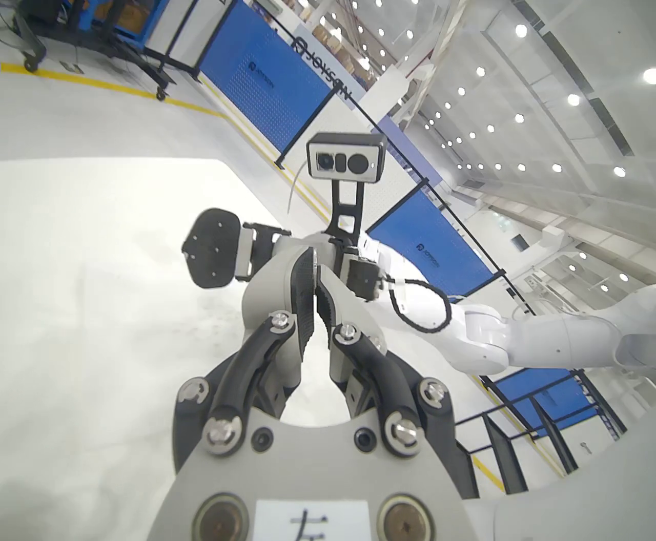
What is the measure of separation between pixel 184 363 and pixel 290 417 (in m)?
0.169

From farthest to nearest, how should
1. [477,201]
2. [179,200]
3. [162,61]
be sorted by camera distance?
[477,201] → [162,61] → [179,200]

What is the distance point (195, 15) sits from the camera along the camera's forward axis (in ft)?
7.319

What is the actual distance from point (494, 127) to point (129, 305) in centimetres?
708.8

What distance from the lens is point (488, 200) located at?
5.795 meters

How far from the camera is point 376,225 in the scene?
3.050 metres

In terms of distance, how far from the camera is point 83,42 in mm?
1396

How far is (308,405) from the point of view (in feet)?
1.274

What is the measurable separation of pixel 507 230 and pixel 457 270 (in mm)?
3705

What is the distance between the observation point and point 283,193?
8.742ft

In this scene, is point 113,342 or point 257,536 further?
point 113,342

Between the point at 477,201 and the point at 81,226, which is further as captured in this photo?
the point at 477,201

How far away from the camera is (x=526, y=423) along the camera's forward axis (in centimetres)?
381.4

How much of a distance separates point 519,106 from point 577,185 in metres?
1.984

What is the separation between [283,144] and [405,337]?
267.0cm

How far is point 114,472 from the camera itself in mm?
191

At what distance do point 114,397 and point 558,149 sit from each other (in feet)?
21.470

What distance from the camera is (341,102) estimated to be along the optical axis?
2.617m

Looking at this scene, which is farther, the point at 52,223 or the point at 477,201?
the point at 477,201

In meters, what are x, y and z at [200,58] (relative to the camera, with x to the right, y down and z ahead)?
(-1.378, -2.477, 2.702)

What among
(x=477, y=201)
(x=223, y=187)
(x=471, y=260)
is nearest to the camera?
(x=223, y=187)

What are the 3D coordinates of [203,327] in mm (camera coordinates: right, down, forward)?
(-157, 78, 331)

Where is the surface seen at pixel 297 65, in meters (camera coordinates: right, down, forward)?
(-0.229, -2.204, 2.550)
